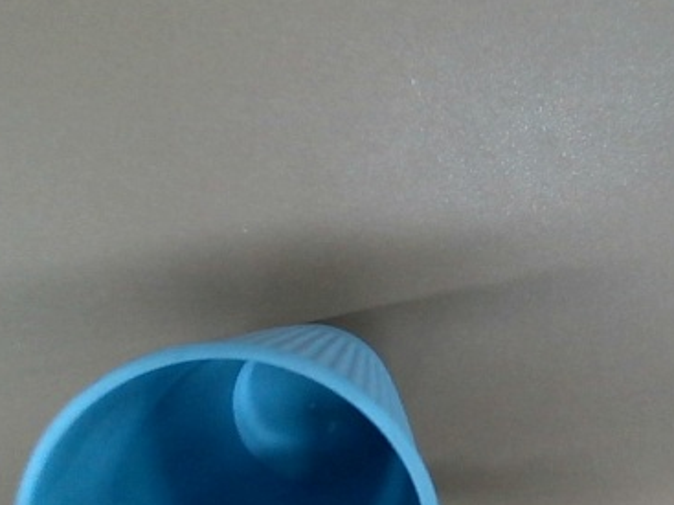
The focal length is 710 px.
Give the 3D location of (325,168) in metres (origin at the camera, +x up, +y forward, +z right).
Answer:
(0.027, 0.237, -0.003)

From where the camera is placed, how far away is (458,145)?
0.231m

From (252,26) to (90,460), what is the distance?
0.140m

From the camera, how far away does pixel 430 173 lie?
0.233 m

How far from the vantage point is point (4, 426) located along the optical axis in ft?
0.847

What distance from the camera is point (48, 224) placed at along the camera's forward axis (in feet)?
0.821

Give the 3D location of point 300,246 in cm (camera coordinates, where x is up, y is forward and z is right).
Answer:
(0.2, 24.0, -1.1)

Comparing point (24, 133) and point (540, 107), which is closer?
point (540, 107)

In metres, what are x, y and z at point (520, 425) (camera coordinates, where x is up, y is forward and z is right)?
(-0.059, 0.235, 0.063)

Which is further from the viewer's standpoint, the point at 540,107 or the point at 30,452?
the point at 30,452

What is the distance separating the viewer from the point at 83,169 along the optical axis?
0.247 m

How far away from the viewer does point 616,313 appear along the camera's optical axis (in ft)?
0.748

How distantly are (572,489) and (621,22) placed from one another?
157mm

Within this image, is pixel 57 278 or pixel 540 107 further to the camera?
pixel 57 278

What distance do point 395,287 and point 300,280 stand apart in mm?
32

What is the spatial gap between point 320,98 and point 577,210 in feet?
0.298

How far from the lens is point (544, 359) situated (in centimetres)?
23.2

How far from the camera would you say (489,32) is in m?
0.227

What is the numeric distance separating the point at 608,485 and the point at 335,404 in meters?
0.100

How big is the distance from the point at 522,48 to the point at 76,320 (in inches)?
6.79

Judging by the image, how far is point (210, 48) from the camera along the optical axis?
23.9 centimetres
